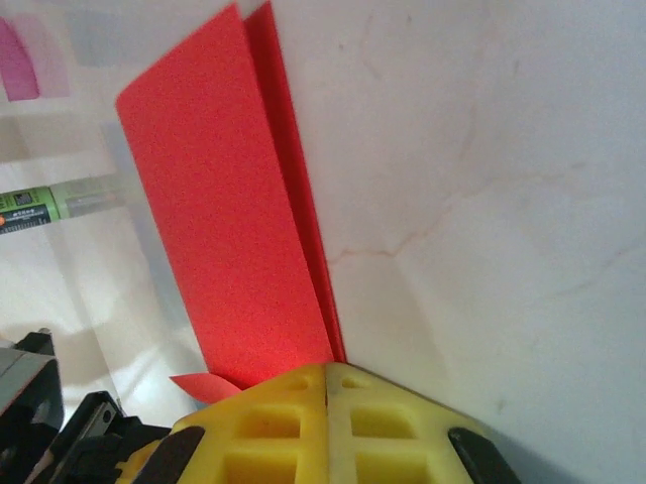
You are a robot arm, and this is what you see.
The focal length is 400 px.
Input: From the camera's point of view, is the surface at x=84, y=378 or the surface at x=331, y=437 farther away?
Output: the surface at x=84, y=378
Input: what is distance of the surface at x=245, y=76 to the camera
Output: 7.7 centimeters
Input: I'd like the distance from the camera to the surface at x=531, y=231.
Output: 4.9 centimeters
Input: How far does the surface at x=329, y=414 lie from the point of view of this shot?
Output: 6.7 centimeters
